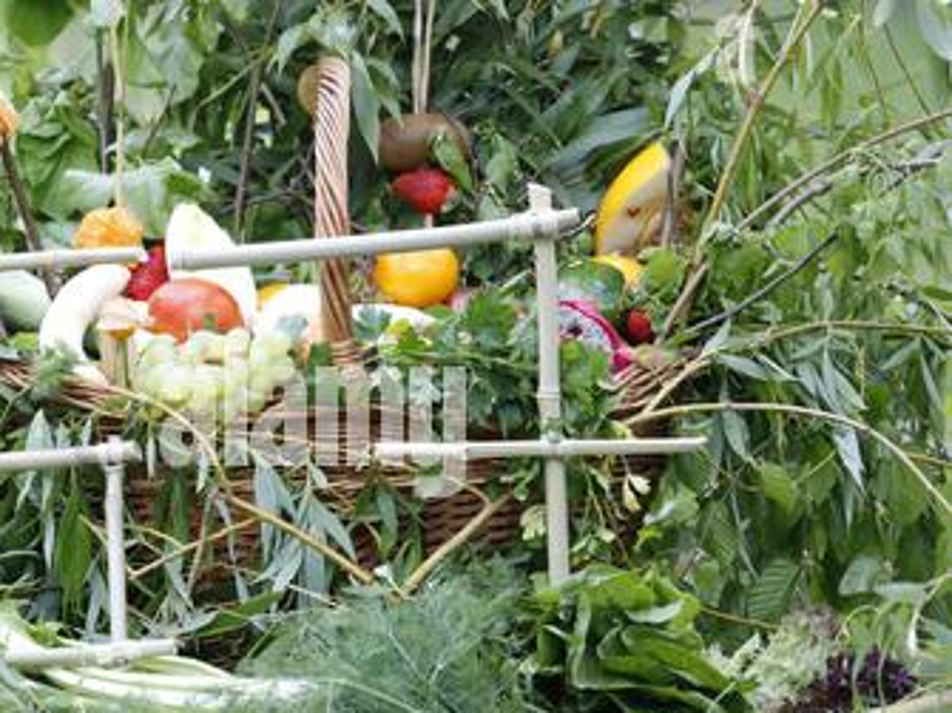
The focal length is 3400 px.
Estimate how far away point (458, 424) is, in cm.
242.6
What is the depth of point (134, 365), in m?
2.482
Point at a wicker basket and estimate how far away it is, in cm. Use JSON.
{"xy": [342, 345], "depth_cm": 245.9}
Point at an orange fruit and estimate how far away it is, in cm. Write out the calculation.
Position in the image: (419, 276)
Opposite edges: (376, 279), (458, 274)
Apparent span = √((458 − 376)² + (279 − 274)²) = 82 px
Physical span ≈ 6.5 cm
Depth = focal length × physical span / apparent span = 3400 × 6.5 / 82 = 269.5 cm
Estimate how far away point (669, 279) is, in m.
2.572
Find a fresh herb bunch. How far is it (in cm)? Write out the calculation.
Position in the image: (498, 365)
Opposite edges: (359, 319), (612, 401)
Apparent span = √((612 − 359)² + (401 − 319)²) = 266 px
Physical span ≈ 19.0 cm
Depth = focal length × physical span / apparent span = 3400 × 19.0 / 266 = 242.9 cm
